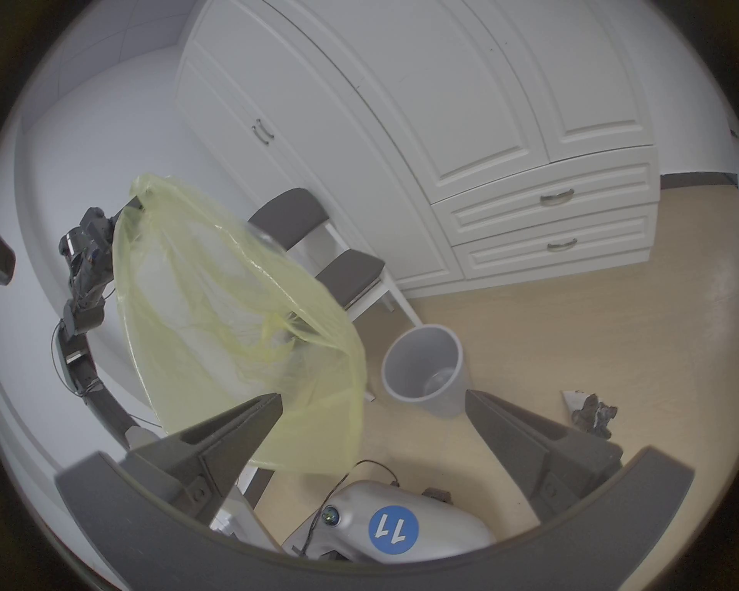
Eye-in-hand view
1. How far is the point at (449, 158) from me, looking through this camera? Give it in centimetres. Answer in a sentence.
I'd say 49.3 centimeters.
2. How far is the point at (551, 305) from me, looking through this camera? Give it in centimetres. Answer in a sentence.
I'd say 55.8 centimeters.
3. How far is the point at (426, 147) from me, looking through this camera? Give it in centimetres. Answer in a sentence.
I'd say 49.4 centimeters.
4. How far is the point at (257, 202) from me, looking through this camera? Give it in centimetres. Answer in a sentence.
I'd say 92.8 centimeters.
